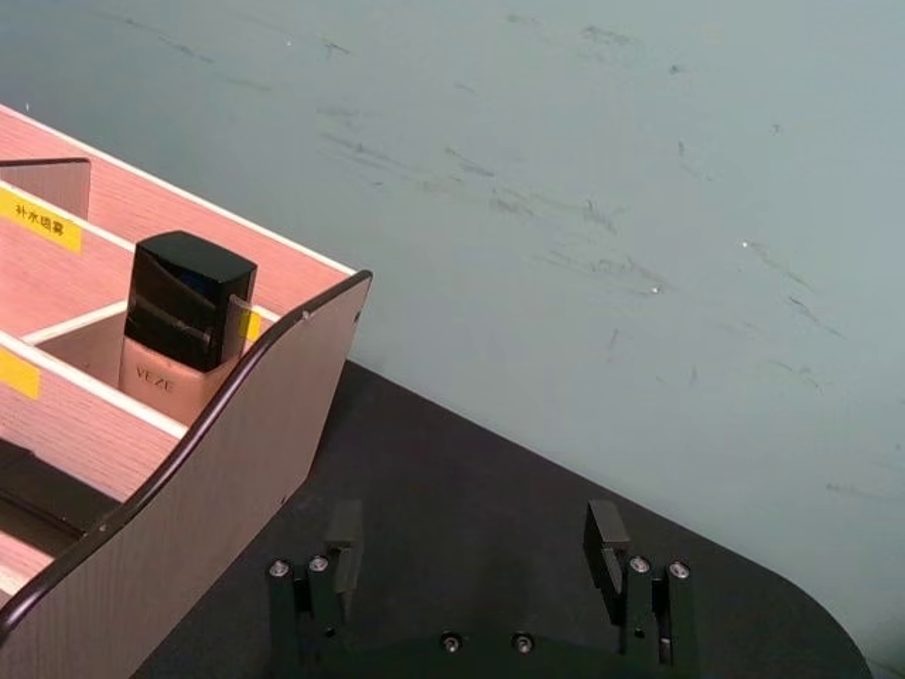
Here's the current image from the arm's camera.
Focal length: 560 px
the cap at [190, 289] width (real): 3.9 centimetres
